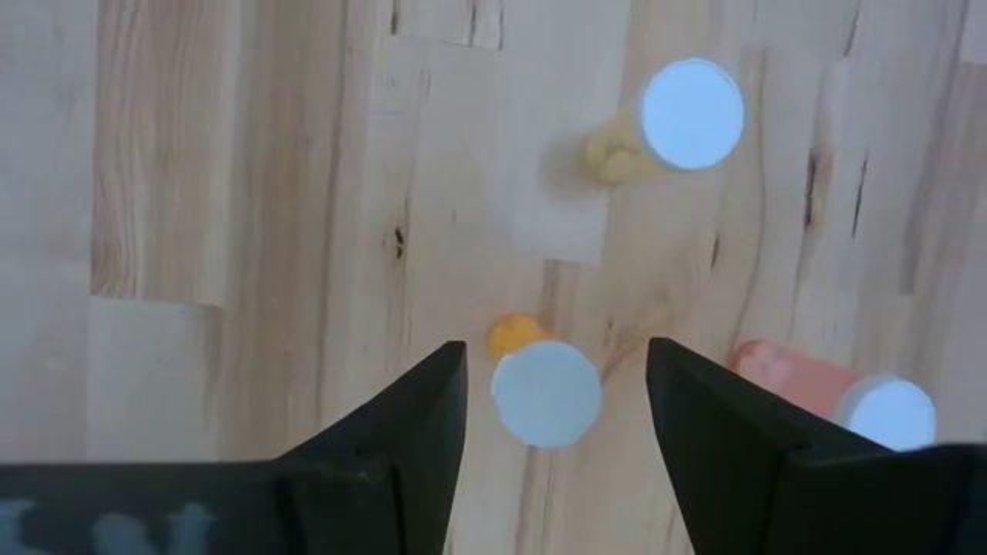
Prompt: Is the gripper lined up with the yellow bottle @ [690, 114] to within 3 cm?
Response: No

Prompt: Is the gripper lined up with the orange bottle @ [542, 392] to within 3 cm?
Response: Yes

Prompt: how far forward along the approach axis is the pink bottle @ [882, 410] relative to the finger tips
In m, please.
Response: About 0.022 m along the axis.

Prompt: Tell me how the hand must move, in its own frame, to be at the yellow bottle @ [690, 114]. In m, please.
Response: Move 0.037 m to the right, 0.051 m up and 0.034 m forward.

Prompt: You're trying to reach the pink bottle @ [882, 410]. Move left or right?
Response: Hmm, right.

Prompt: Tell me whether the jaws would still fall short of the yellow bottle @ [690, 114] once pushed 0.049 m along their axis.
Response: No

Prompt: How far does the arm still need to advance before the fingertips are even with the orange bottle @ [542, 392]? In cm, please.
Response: The orange bottle @ [542, 392]: 1.2 cm.

